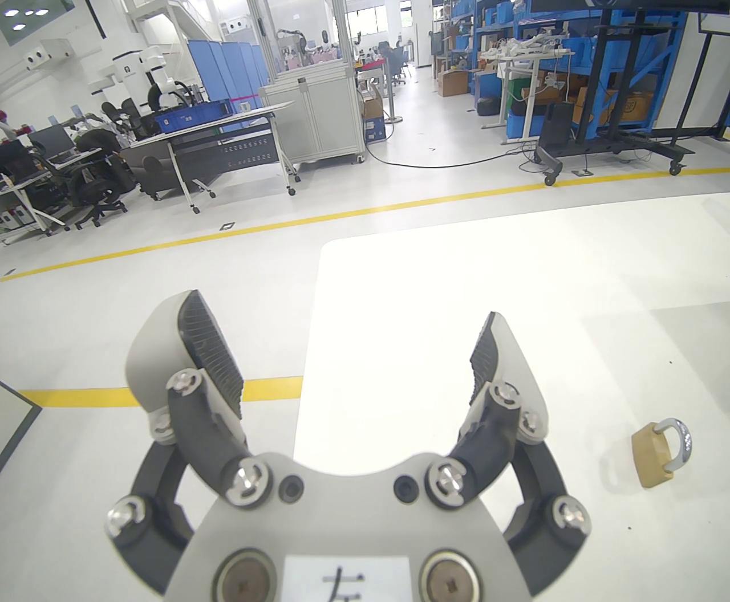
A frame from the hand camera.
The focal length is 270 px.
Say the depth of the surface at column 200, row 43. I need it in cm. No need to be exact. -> Around 442 centimetres
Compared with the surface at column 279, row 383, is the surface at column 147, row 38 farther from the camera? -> Yes
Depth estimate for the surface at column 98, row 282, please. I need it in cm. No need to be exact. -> Around 218 centimetres
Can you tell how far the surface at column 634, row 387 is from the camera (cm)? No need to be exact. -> Around 25 centimetres
